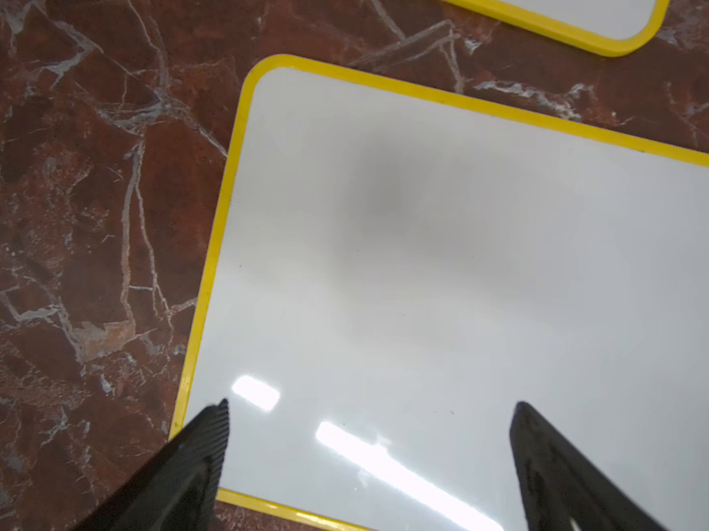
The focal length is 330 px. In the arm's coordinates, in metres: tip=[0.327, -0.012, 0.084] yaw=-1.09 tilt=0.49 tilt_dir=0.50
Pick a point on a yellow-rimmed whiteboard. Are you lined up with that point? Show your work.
Yellow-rimmed whiteboard: at (463, 255)
Going straight down, the gripper lands at: (364, 346)
Error right in the picture ≈ 0.050 m
Error up in the picture ≈ 0.044 m
Picture right, in the arm's axes = (cos(yaw), sin(yaw)) = (cos(-1.09), sin(-1.09)) = (0.462, -0.887)
Picture up, in the arm's axes = (-sin(yaw), cos(yaw)) = (0.887, 0.462)
Move = error right · picture right + error up · picture up = 0.050 · (0.462, -0.887) + 0.044 · (0.887, 0.462) = (0.062, -0.024) m
Goal = tip + move = (0.327, -0.012) + (0.062, -0.024) = (0.389, -0.036) m
Length of the move = √(0.062² + (-0.024)²) = 0.066 m
Lined up (within 0.02 m)? 0.066 ≥ 0.02, so no
